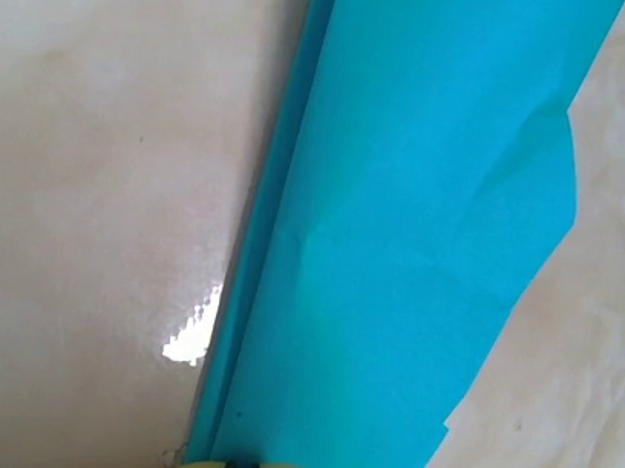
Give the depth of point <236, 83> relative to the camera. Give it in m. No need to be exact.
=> Somewhere near 0.09 m.
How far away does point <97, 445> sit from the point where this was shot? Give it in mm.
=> Estimated at 78 mm.
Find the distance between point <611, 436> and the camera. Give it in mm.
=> 148 mm.
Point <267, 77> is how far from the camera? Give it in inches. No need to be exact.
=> Estimated at 4 in.
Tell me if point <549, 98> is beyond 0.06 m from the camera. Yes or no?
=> Yes
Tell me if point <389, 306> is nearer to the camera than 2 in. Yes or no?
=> No
